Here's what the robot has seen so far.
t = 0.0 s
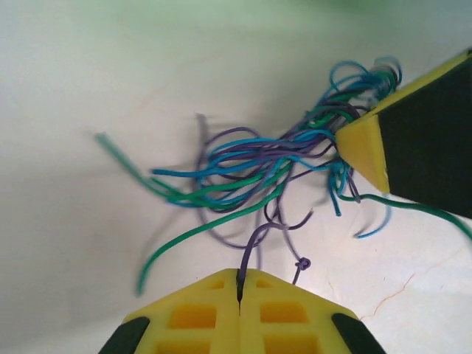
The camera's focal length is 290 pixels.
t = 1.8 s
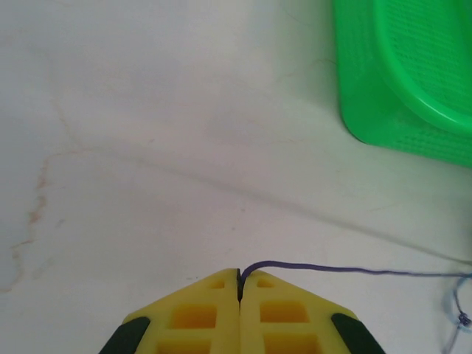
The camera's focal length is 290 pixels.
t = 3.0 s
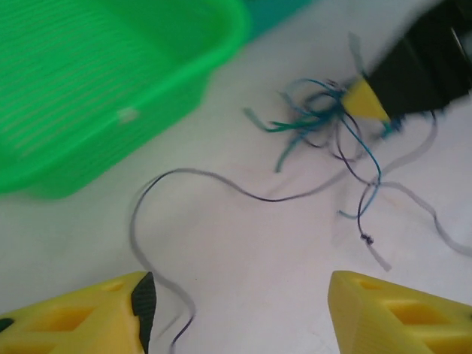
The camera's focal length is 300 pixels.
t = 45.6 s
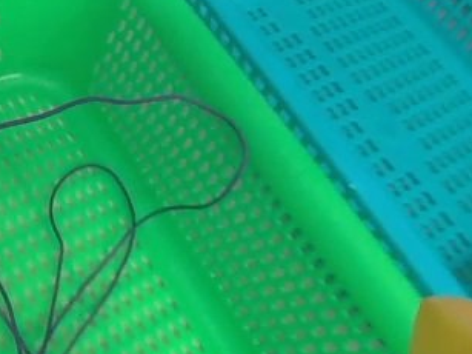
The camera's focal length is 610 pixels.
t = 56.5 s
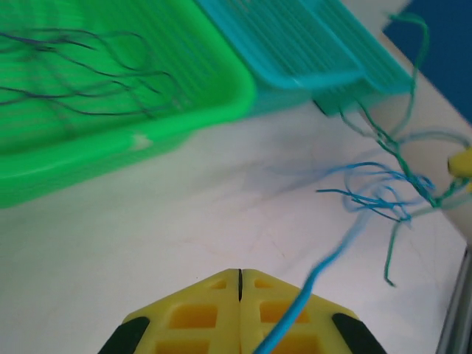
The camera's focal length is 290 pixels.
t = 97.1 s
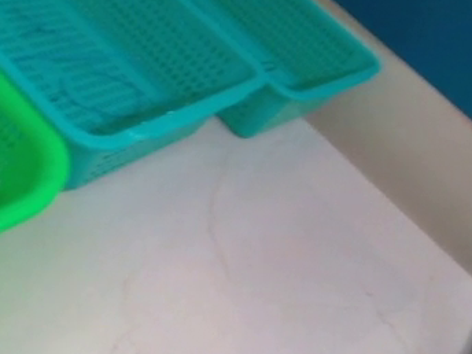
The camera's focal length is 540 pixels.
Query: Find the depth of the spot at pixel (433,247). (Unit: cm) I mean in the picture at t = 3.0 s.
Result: 26.8 centimeters from the camera.
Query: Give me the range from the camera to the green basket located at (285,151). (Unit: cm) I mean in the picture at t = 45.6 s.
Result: Around 25.3 centimeters.
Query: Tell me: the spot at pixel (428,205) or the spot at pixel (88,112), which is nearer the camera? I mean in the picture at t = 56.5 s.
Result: The spot at pixel (88,112) is the nearer one.
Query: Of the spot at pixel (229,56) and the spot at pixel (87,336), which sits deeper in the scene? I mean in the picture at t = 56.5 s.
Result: The spot at pixel (229,56) is the farther one.
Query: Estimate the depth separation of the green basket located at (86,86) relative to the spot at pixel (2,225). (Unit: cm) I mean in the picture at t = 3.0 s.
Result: Close to 6.9 centimeters.
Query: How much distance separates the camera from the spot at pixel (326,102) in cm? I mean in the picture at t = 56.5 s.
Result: Depth: 52.2 centimeters.
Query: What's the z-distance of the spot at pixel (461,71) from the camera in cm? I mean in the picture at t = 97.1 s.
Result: 70.6 centimeters.
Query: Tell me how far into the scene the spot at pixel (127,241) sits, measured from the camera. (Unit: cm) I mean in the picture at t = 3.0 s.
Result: 24.0 centimeters from the camera.
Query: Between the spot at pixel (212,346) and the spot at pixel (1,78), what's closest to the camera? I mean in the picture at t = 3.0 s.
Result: The spot at pixel (212,346) is closest.
